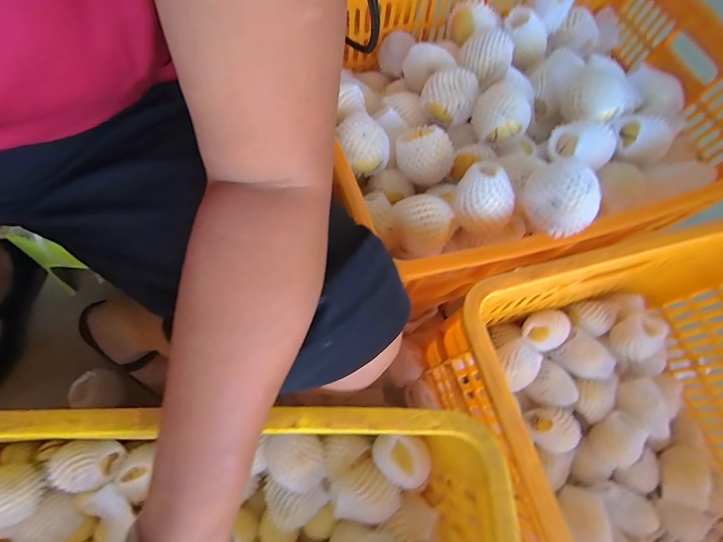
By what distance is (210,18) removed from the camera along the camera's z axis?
0.160 metres

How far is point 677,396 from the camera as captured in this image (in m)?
0.563

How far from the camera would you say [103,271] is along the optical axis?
13.18 inches

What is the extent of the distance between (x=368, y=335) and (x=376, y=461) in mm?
207

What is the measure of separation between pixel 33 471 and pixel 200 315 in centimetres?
39.3

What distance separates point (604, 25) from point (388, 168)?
468mm

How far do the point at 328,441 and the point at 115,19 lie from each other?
16.31 inches

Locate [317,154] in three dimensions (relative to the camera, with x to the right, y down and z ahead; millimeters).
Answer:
(-26, -70, 217)

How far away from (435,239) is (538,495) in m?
0.237

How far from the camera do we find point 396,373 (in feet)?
1.601

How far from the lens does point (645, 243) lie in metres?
0.356

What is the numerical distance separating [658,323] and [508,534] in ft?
1.317

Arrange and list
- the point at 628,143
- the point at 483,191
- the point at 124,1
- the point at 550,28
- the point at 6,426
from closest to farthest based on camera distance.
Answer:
1. the point at 124,1
2. the point at 6,426
3. the point at 483,191
4. the point at 628,143
5. the point at 550,28

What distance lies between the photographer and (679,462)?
1.679 ft

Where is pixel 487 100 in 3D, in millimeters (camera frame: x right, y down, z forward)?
(153, -207, 437)

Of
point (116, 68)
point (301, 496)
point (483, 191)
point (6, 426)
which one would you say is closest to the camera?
point (116, 68)

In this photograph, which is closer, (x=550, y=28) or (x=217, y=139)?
(x=217, y=139)

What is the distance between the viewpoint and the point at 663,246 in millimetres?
355

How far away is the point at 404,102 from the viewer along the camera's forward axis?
0.474m

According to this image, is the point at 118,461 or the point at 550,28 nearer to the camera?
the point at 118,461

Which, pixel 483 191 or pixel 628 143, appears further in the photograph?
pixel 628 143

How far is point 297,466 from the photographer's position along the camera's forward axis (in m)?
0.390

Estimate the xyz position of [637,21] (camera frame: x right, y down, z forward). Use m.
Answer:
(0.419, -0.380, 0.547)
